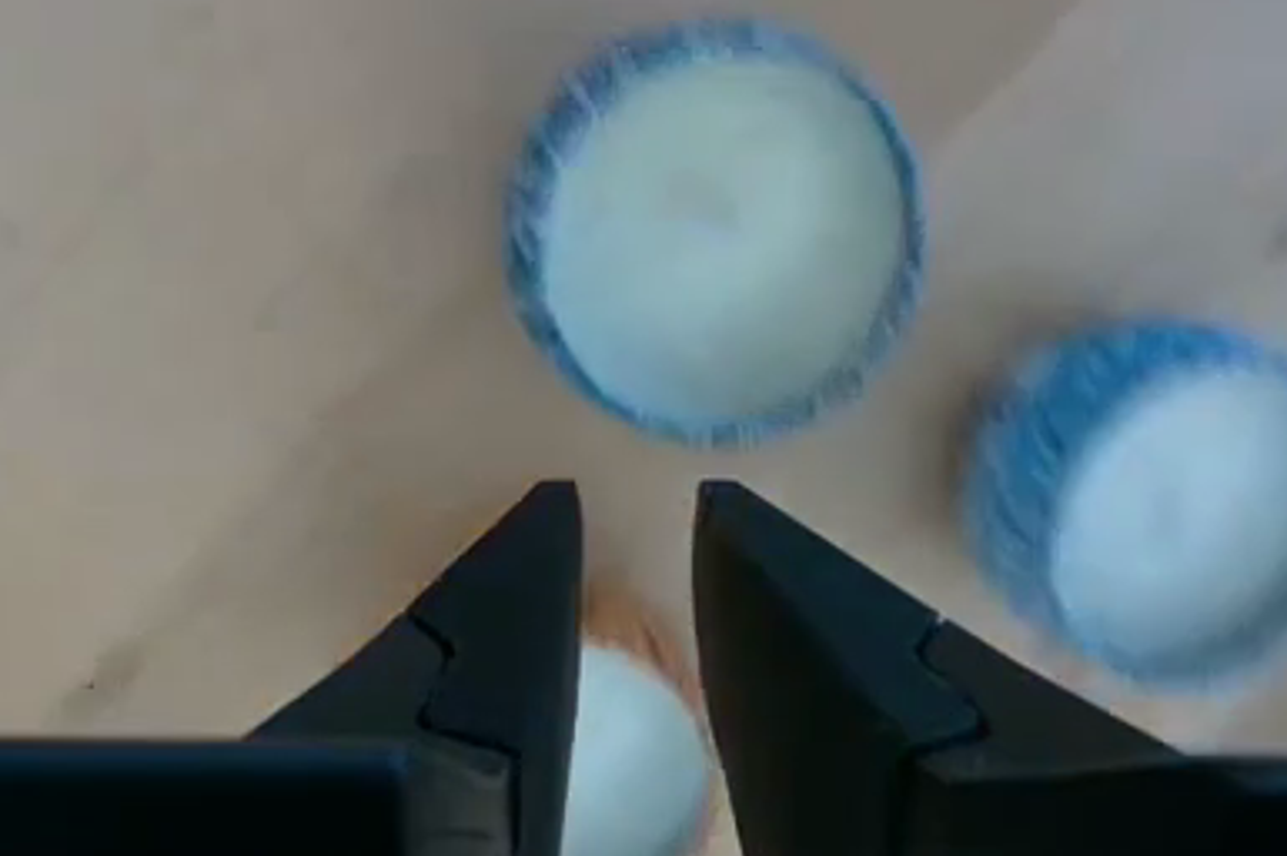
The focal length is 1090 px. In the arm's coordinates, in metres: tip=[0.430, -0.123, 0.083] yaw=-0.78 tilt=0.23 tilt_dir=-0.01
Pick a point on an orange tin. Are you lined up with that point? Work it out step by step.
Orange tin: pixel (606, 730)
Spot straight below the gripper: (511, 359)
Offset right in the picture: about 0.010 m
Offset up in the picture: about -0.052 m
Picture right, in the arm's axes = (cos(yaw), sin(yaw)) = (cos(-0.78), sin(-0.78)) = (0.711, -0.703)
Picture up, in the arm's axes = (-sin(yaw), cos(yaw)) = (0.703, 0.711)
Move = offset right * picture right + offset up * picture up = 0.010 * (0.711, -0.703) + (-0.052) * (0.703, 0.711) = (-0.029, -0.044) m
New position = tip + move = (0.430, -0.123) + (-0.029, -0.044) = (0.401, -0.167) m
Distance to move = sqrt((-0.029)^2 + (-0.044)^2) = 0.053 m
Lined up (within 0.02 m)? 0.053 >= 0.02, so no
